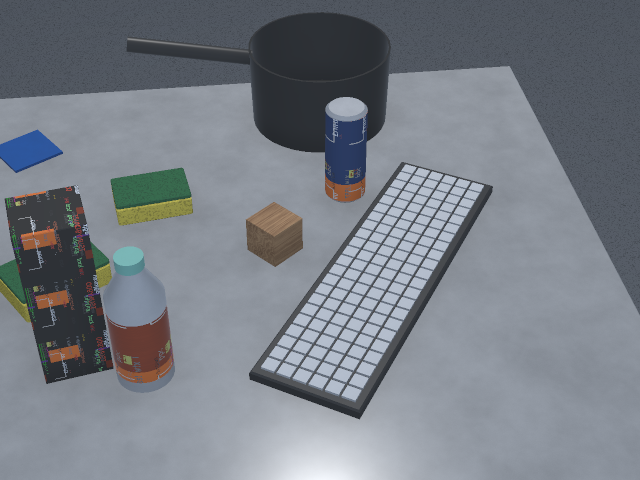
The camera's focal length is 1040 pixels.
(1) Which is the more distant of the box at [59, 282] and the sponge at [151, 196]?
[A] the sponge
[B] the box
Solution: [A]
(2) I need to know which is nearer the camera, the pot at [301, 58] or the bottle at [138, 324].
[A] the pot
[B] the bottle
Solution: [B]
(3) How far from the sponge at [151, 196] is the bottle at [138, 324]?
[A] 0.5 ft
[B] 1.0 ft
Solution: [B]
(4) How distant is the pot at [301, 58] from the box at [59, 282]?
[A] 0.8 ft
[B] 2.2 ft
[C] 3.5 ft
[D] 1.3 ft
Solution: [B]
(5) Distance of the point at [296, 317] from the lens?
[A] 1.8 ft
[B] 3.8 ft
[C] 0.8 ft
[D] 0.4 ft
Solution: [B]
(6) Estimate how far from the lens the point at [373, 77] is.
[A] 4.6 ft
[B] 0.8 ft
[C] 2.6 ft
[D] 1.4 ft
Solution: [A]
